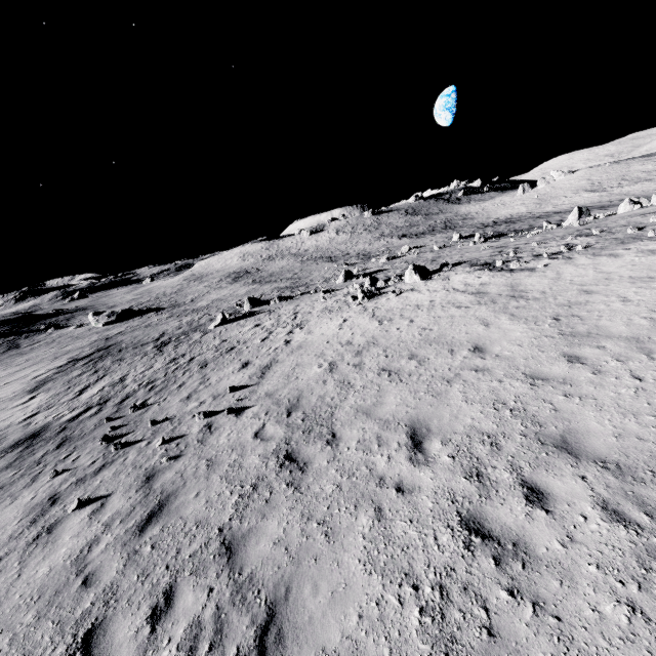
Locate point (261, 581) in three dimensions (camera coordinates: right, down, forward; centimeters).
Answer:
(-99, 379, 491)

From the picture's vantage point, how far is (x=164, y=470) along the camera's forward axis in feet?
28.2

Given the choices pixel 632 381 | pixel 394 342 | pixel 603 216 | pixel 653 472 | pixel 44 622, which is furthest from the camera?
pixel 603 216

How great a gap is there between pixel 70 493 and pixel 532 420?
37.9ft

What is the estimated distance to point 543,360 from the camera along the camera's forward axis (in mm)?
7879

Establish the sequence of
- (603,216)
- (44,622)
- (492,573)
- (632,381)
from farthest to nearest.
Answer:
1. (603,216)
2. (632,381)
3. (44,622)
4. (492,573)

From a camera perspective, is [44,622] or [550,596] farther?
[44,622]

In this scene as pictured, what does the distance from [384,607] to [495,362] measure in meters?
6.28

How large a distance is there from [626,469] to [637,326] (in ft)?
15.7

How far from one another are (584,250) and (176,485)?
17.7 m

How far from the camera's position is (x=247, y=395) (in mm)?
11836

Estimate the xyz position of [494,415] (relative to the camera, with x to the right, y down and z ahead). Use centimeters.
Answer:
(339, 178, 668)

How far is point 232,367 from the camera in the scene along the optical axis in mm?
15852

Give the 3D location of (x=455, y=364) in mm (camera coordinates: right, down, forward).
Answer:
(3541, 1010, 9102)

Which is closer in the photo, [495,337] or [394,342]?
[495,337]

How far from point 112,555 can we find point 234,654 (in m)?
3.68

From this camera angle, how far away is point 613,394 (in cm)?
616

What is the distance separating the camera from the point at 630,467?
4766mm

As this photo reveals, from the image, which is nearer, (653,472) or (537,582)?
(537,582)

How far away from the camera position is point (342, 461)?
688cm

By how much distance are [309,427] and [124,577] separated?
4.48 meters

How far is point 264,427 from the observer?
914cm

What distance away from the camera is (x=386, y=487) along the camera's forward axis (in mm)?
5859
